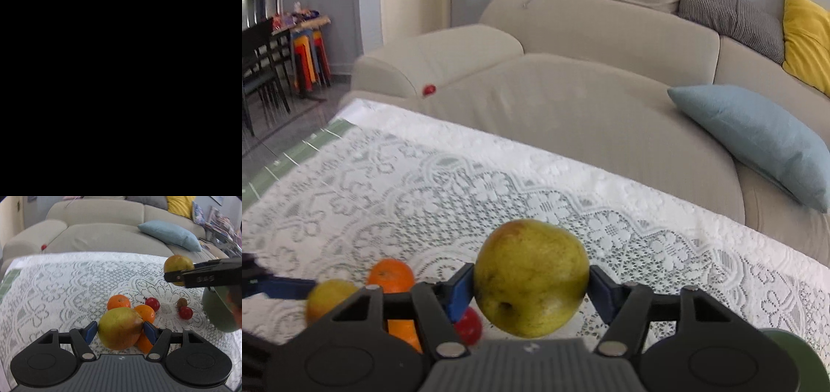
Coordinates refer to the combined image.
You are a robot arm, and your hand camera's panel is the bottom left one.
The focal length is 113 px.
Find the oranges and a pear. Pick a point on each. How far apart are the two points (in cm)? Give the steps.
Oranges: pixel (118, 301), depth ≈ 20.0 cm
Pear: pixel (119, 328), depth ≈ 13.1 cm
Gap across the image ≈ 2.9 cm
Depth gap = 20.0 - 13.1 = 6.9 cm
Straight-line distance = √(gap across the image² + depth gap²) = √(2.9² + 6.9²) = 7.5 cm
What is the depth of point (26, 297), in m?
0.21
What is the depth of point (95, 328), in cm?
13.6
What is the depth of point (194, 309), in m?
0.26
